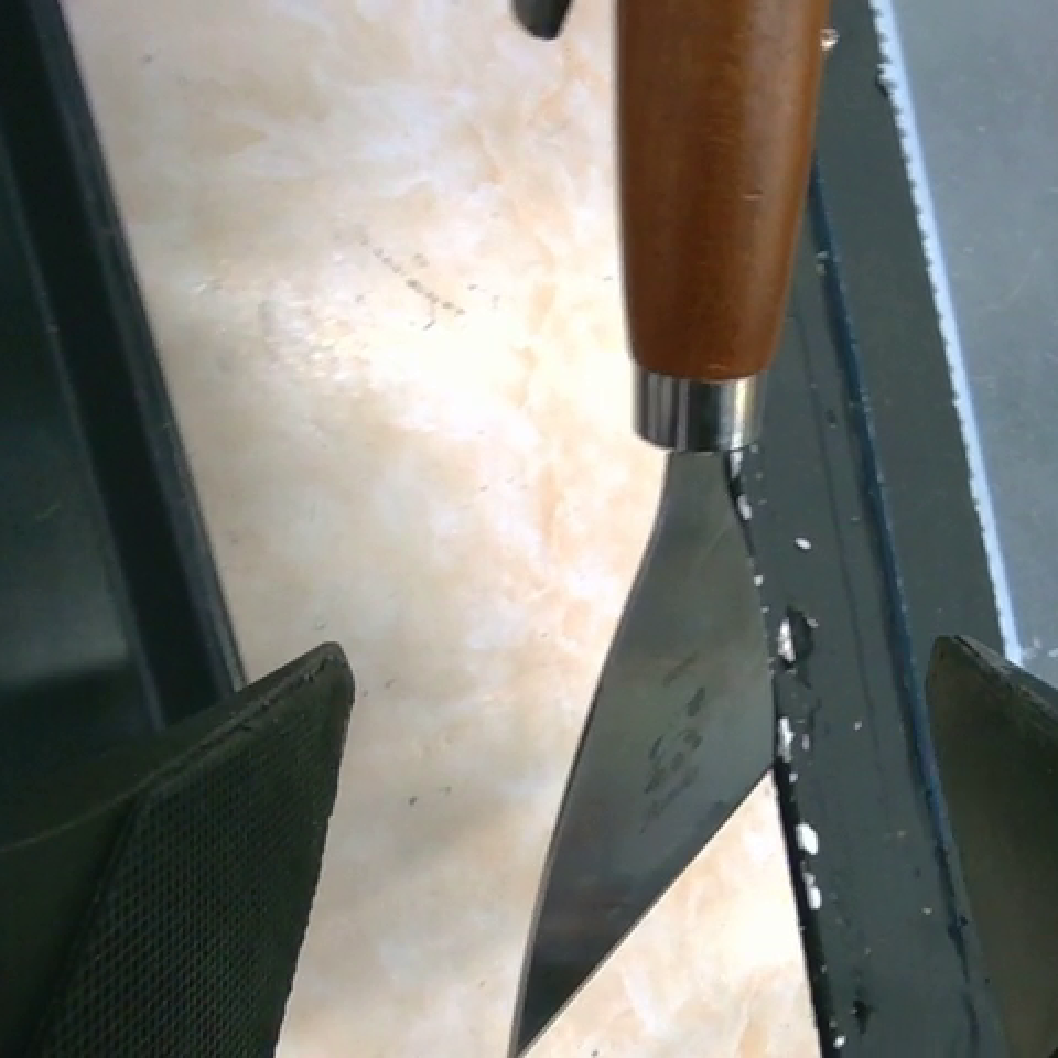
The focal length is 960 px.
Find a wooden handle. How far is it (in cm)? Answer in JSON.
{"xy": [717, 56], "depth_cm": 10.5}
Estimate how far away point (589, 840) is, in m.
0.159
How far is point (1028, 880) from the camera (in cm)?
10.5
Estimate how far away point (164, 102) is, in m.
0.229
